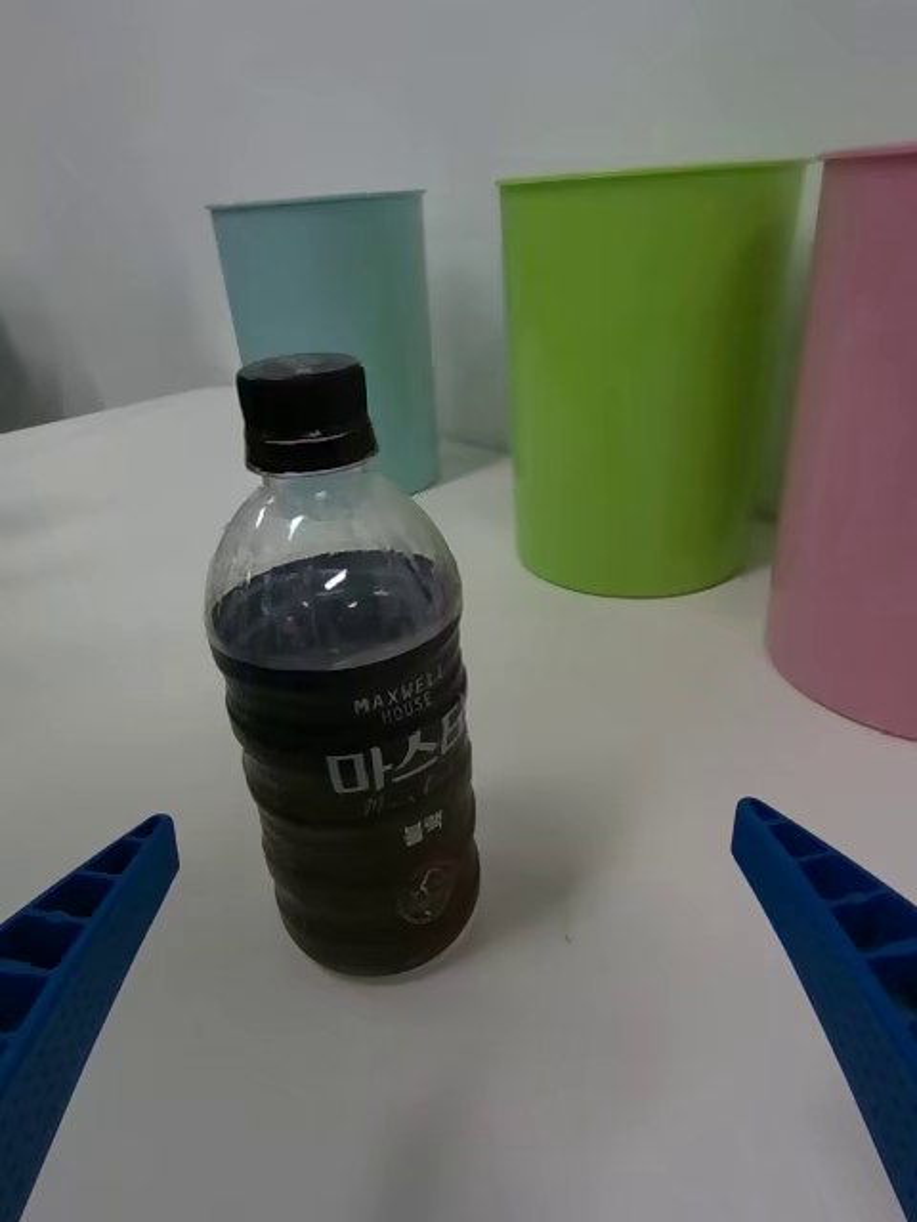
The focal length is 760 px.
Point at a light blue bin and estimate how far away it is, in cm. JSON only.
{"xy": [329, 325], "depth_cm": 53.2}
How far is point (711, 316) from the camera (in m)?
0.367
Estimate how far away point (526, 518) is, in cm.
47.6
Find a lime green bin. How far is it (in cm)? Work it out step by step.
Position in the image: (644, 373)
Edges: (652, 169), (672, 594)
Size in pixels = sqrt((672 - 652)^2 + (594 - 169)^2) = 425 px
True size ≈ 22.1 cm
Distance from the camera = focal length * true size / size in pixels = 760 * 22.1 / 425 = 39.5 cm
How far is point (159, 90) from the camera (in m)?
0.880
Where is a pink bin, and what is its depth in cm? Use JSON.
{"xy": [856, 440], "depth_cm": 29.3}
